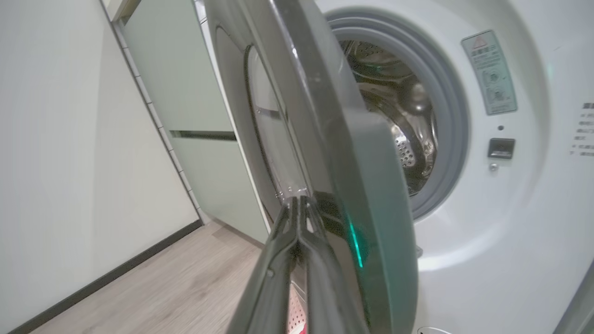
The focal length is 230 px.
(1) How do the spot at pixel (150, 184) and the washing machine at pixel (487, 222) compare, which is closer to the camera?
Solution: washing machine at pixel (487, 222)
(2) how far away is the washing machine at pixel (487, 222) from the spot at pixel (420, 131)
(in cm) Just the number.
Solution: 14.1
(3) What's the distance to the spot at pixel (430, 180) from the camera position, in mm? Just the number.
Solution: 310
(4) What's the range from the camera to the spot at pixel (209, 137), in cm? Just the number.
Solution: 71.1
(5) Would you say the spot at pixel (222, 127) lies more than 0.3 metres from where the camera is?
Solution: Yes
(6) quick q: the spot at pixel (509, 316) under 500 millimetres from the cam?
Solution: Yes
